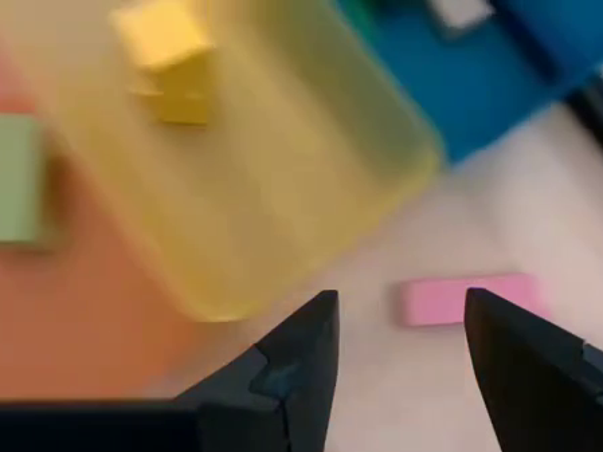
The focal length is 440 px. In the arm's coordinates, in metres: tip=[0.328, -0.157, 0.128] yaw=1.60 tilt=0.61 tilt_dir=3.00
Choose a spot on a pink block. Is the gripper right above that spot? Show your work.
Pink block: at (435, 302)
Going straight down, the gripper lands at: (346, 332)
Error right in the image ≈ 0.047 m
Error up in the image ≈ 0.017 m
Image right, in the arm's axes = (cos(yaw), sin(yaw)) = (cos(1.60), sin(1.60)) = (-0.029, 1.000)
Image up, in the arm's axes = (-sin(yaw), cos(yaw)) = (-1.000, -0.029)
Move = error right × image right + error up × image up = 0.047 × (-0.029, 1.000) + 0.017 × (-1.000, -0.029) = (-0.018, 0.047) m
Goal = tip + move = (0.328, -0.157) + (-0.018, 0.047) = (0.310, -0.110) m
Distance to move = √((-0.018)² + 0.047²) = 0.050 m
Lined up (within 0.02 m)? 0.050 ≥ 0.02, so no
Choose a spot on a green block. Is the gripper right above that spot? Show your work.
Green block: at (2, 179)
Going straight down, the gripper lands at: (346, 332)
Error right in the image ≈ -0.160 m
Error up in the image ≈ 0.065 m
Image right, in the arm's axes = (cos(yaw), sin(yaw)) = (cos(1.60), sin(1.60)) = (-0.029, 1.000)
Image up, in the arm's axes = (-sin(yaw), cos(yaw)) = (-1.000, -0.029)
Move = error right × image right + error up × image up = -0.160 × (-0.029, 1.000) + 0.065 × (-1.000, -0.029) = (-0.060, -0.162) m
Goal = tip + move = (0.328, -0.157) + (-0.060, -0.162) = (0.268, -0.319) m
Distance to move = √((-0.060)² + (-0.162)²) = 0.173 m
Lined up (within 0.02 m)? 0.173 ≥ 0.02, so no
